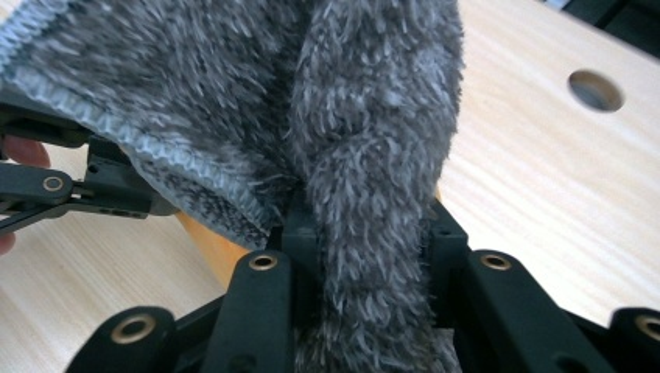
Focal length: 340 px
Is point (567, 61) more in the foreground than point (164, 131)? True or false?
false
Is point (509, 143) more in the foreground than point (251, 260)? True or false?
false
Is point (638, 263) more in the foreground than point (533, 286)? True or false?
false
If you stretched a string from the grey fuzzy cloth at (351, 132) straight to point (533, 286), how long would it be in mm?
49 millimeters
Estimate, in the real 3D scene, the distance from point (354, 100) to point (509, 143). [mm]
234 millimeters
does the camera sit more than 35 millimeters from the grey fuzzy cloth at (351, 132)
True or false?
true
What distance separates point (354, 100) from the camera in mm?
77 millimeters
